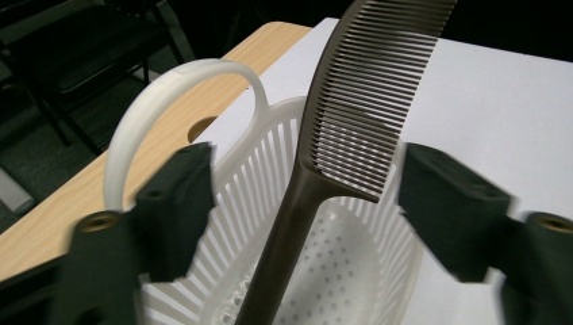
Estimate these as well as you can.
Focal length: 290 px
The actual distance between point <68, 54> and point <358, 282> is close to 102.9 centimetres.
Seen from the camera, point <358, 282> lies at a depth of 19.0 centimetres.
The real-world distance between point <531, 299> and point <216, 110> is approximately 30.8 centimetres.
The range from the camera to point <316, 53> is 36.4 centimetres.
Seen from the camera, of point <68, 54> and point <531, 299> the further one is point <68, 54>.
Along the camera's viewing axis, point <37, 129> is 132.5 centimetres out.
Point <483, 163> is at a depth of 24.4 centimetres.
